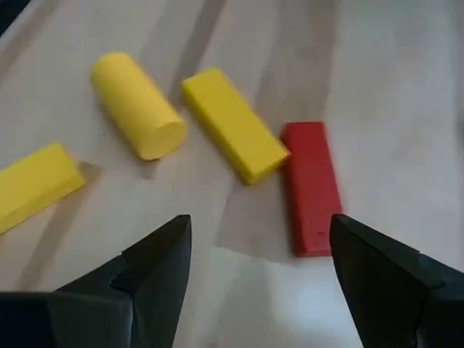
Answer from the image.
- From the camera's viewpoint, should the yellow bar be moved right or left to close the sideways gap to the yellow cylinder near x=138, y=104?
- left
- If the camera pans right, will the red block near x=311, y=188 drift toward the middle of the frame?
- yes
- If you listed the objects in the order a Hebrew reader scans a line, which comes first, the yellow bar or the red block near x=311, y=188?
- the red block
- Without any mirroring error, which side of the gripper does the yellow cylinder near x=138, y=104 show up on in the camera image, left or right?
- left
